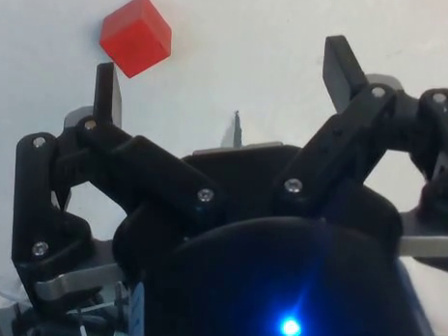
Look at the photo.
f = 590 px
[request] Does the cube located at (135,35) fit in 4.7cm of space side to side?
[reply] No.
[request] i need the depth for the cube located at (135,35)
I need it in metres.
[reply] Approx. 0.542m.
